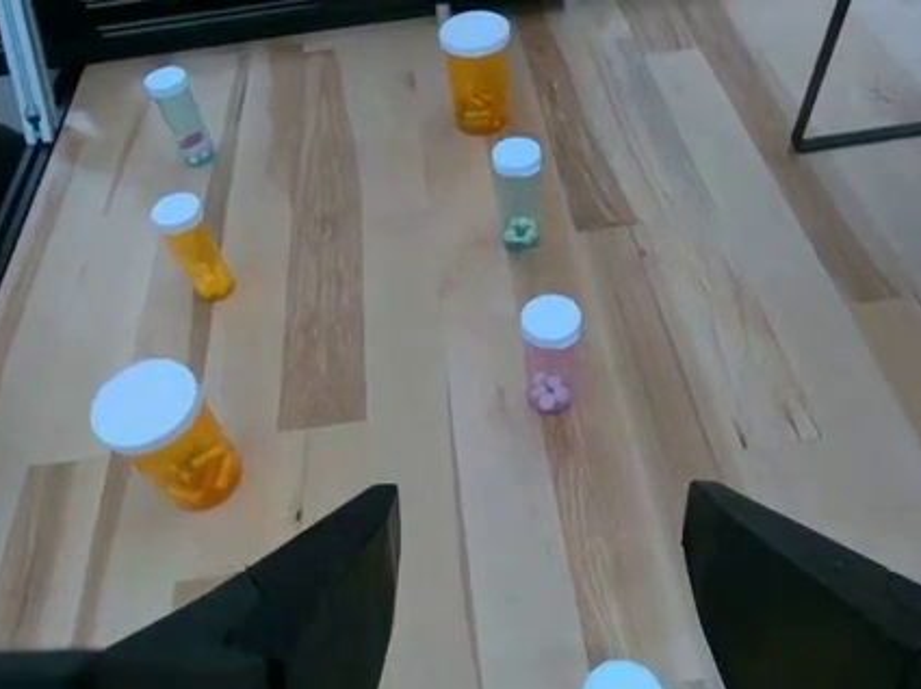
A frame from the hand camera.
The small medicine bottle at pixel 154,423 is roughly 4cm across.
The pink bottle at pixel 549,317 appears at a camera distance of 31cm.
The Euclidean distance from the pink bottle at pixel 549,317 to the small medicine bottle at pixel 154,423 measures 17cm.
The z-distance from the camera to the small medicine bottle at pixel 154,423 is 29cm.
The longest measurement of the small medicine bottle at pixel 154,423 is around 7cm.
